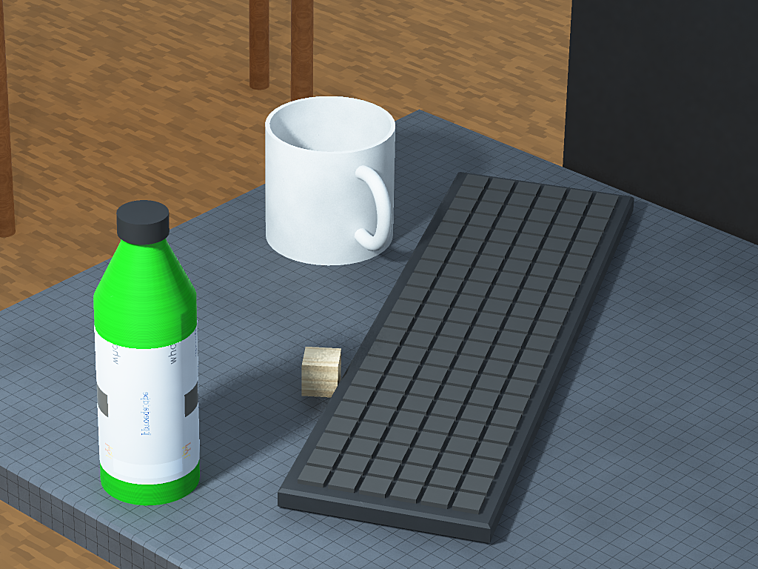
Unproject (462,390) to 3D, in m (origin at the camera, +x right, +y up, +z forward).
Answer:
(0.052, -0.066, 1.718)

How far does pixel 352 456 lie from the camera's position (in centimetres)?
165.0

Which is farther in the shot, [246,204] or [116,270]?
[246,204]

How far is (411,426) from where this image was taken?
1.68 metres

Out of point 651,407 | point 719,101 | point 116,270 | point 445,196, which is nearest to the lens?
point 116,270

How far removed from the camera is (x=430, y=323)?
1.79m

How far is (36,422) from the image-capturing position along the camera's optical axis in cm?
170.8

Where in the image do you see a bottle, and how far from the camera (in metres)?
(146,364), 1.583 metres

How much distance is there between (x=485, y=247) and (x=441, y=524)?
0.33m

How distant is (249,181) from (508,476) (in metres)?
1.99

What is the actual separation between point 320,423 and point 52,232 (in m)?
1.82

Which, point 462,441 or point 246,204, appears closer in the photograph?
point 462,441

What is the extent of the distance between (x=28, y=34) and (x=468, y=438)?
7.958 feet

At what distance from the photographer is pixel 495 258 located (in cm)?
186.8

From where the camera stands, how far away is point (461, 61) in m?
3.93

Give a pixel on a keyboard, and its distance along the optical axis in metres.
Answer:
[461,360], 1.750 metres

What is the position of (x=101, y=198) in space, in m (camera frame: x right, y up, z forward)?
(-0.359, 0.111, 3.545)

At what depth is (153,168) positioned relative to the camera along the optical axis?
142.62 inches

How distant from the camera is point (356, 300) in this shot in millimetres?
1848
